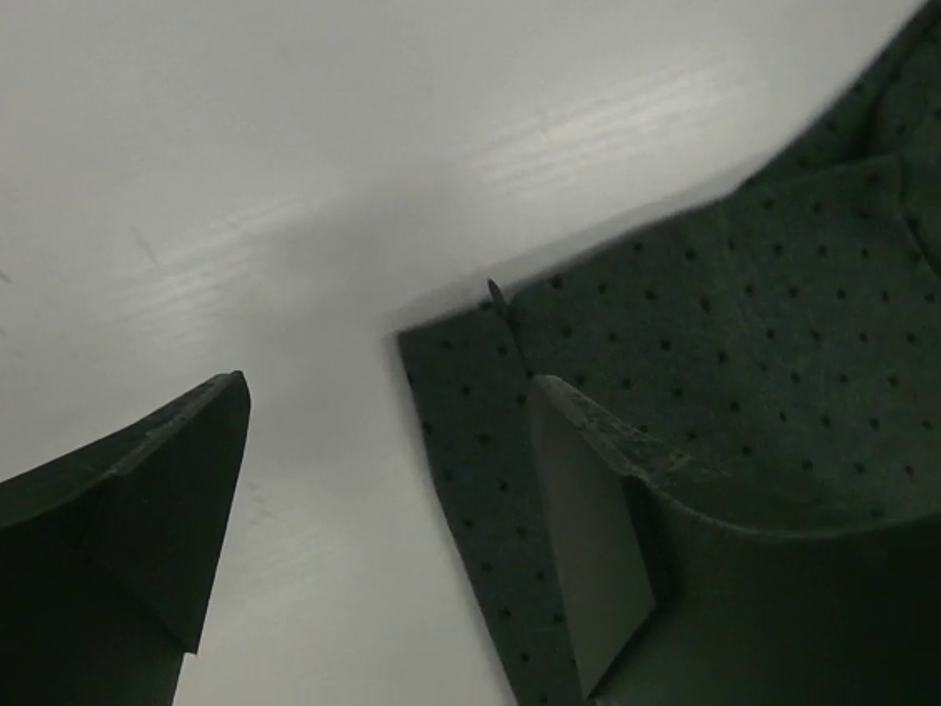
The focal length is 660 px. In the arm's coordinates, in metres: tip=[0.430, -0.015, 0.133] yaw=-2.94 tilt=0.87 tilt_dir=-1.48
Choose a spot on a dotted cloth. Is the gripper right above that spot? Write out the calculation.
Dotted cloth: pixel (761, 329)
Going straight down, the gripper lands at: (365, 355)
Gap right in the picture ≈ 0.159 m
Gap up in the picture ≈ 0.008 m
Picture right, in the arm's axes = (cos(yaw), sin(yaw)) = (cos(-2.94), sin(-2.94)) = (-0.980, -0.200)
Picture up, in the arm's axes = (-sin(yaw), cos(yaw)) = (0.200, -0.980)
Move = gap right × picture right + gap up × picture up = 0.159 × (-0.980, -0.200) + 0.008 × (0.200, -0.980) = (-0.154, -0.040) m
New position = tip + move = (0.430, -0.015) + (-0.154, -0.040) = (0.276, -0.055) m
Distance to move = √((-0.154)² + (-0.040)²) = 0.159 m
Lined up (within 0.02 m)? 0.159 ≥ 0.02, so no
